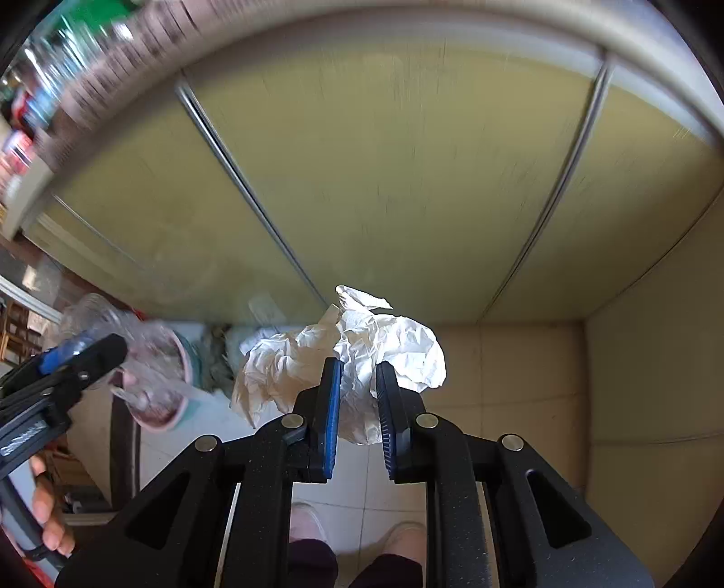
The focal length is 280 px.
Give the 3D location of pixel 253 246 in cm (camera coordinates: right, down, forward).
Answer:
(-12.6, -6.5, 32.8)

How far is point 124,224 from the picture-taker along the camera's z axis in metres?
0.267

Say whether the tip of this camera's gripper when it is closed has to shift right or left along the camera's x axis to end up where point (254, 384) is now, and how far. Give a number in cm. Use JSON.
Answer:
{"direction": "left", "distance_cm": 5.7}

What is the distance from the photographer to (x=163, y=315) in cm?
71.5

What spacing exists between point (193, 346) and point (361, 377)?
0.792 meters

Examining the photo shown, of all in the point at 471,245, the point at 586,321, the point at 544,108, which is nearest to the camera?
the point at 544,108

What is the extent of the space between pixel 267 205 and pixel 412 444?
0.248 metres

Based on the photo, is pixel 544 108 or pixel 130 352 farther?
pixel 130 352

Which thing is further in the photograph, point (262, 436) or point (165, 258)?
point (165, 258)

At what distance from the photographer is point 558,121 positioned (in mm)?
129

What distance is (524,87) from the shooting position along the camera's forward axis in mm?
114

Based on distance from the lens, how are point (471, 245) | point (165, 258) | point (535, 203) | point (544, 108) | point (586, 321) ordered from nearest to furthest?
1. point (544, 108)
2. point (535, 203)
3. point (471, 245)
4. point (165, 258)
5. point (586, 321)

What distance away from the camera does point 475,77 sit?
0.119 m

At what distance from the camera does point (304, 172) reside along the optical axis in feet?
0.700

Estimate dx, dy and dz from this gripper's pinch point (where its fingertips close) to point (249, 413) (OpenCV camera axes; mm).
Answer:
(-59, 26, 6)

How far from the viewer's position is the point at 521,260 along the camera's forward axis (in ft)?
1.029

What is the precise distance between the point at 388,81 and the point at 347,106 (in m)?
0.033

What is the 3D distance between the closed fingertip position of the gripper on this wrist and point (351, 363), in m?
0.011

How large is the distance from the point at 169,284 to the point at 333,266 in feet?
1.152

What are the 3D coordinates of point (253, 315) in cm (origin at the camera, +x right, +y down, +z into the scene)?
(-24.3, 4.2, 64.1)

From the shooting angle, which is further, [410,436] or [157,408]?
[157,408]

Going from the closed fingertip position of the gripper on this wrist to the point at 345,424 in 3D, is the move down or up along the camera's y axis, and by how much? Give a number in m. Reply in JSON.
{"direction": "down", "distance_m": 0.030}

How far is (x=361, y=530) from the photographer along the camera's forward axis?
20.58 inches

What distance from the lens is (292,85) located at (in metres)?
0.136

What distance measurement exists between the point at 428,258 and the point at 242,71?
0.281 metres

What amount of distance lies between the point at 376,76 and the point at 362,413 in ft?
0.635

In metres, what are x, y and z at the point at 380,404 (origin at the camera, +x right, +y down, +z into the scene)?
(0.009, 0.038, 0.094)
